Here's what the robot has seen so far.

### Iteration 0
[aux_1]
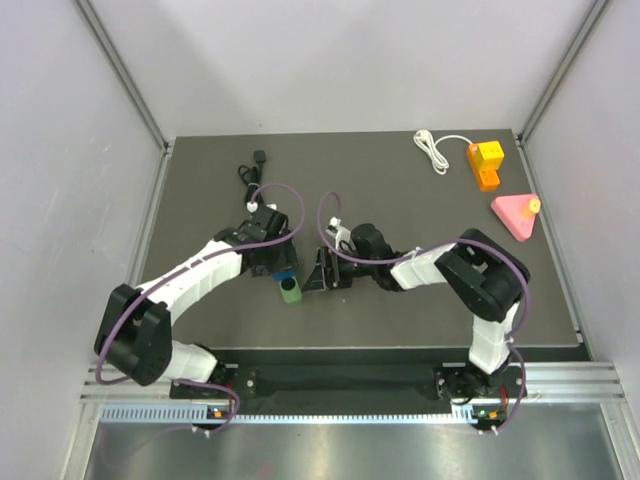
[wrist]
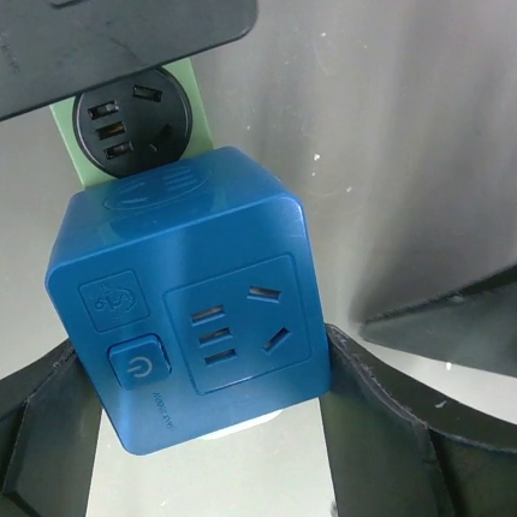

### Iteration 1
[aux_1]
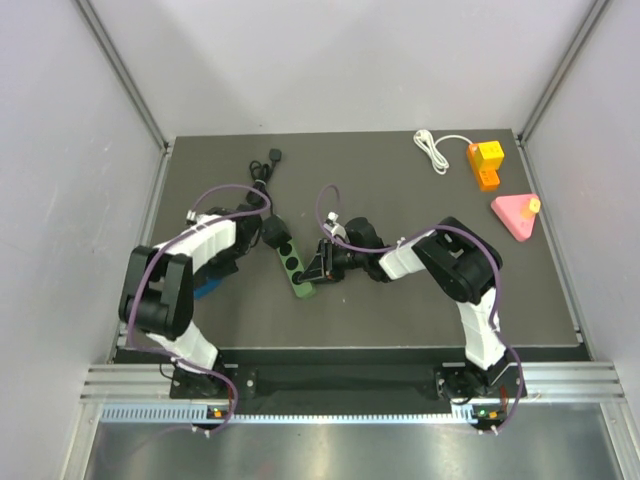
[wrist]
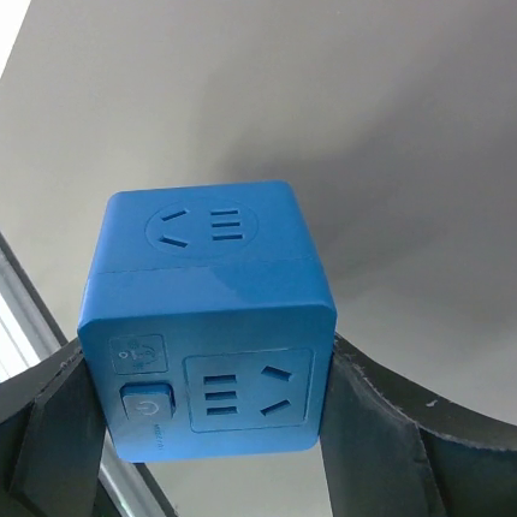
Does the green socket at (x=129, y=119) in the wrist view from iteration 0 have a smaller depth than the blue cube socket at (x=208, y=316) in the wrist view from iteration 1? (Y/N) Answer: N
